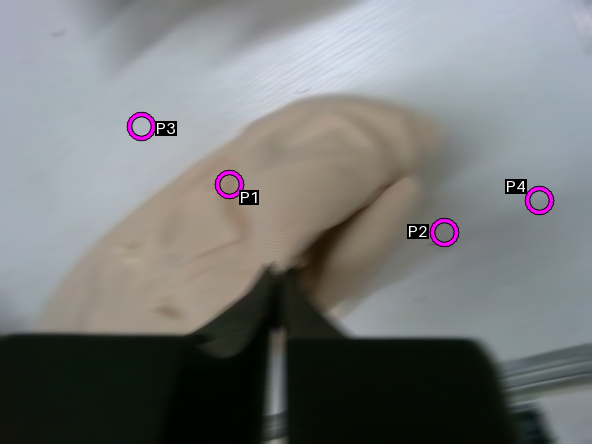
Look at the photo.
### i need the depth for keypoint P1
roughly 320 mm

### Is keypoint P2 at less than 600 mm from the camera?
yep

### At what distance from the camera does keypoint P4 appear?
roughly 278 mm

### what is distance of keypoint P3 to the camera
roughly 365 mm

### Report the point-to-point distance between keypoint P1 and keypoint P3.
roughly 126 mm

